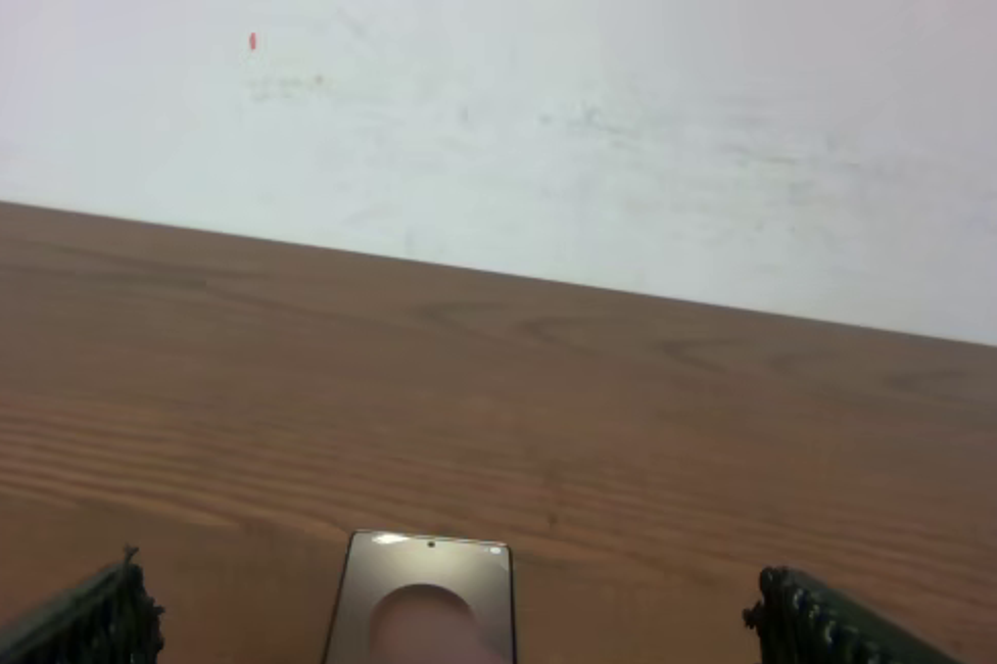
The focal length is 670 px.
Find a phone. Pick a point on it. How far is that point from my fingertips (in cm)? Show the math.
Where the fingertips would meet: pixel (466, 604), depth ≈ 9.5 cm
Phone: pixel (419, 656), depth ≈ 27.2 cm
Ahead = object depth - fingertip depth = 27.2 - 9.5 = 17.7 cm
Right of the fingertips ≈ -2.1 cm
Down from the fingertips ≈ 8.4 cm
Distance = sqrt(ahead^2 + right^2 + down^2) = sqrt(17.7^2 + (-2.1)^2 + 8.4^2) = 19.7 cm
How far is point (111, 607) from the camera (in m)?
0.09
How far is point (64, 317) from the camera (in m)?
0.45
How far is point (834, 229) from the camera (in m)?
0.60
